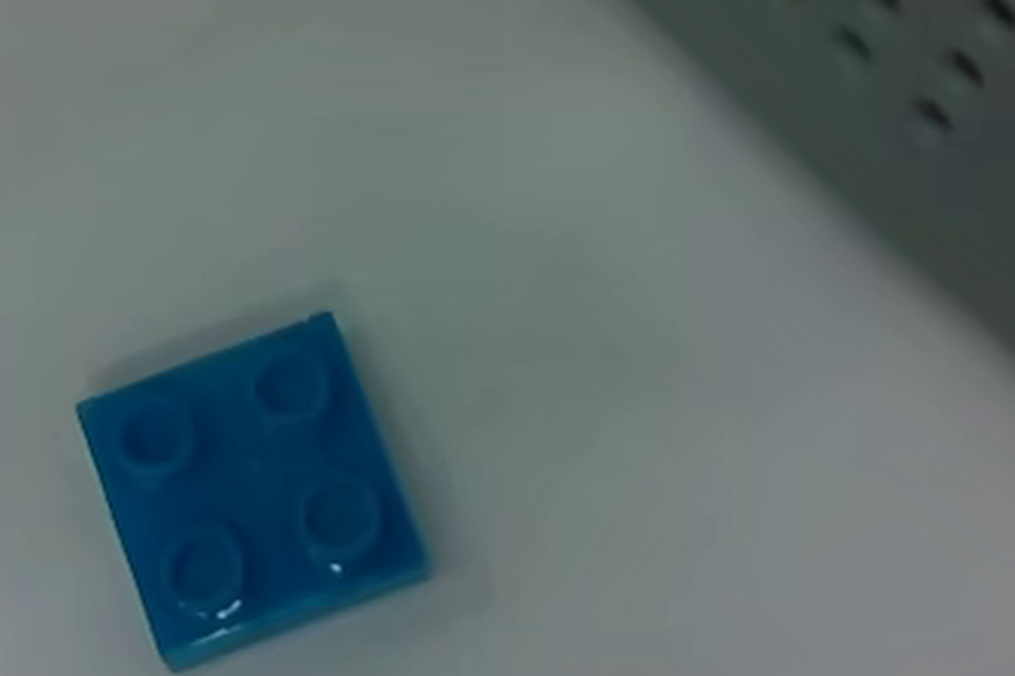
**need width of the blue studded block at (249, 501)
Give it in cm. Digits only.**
3.2

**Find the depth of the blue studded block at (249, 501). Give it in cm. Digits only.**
20.5

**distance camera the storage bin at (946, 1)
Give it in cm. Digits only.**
17.0

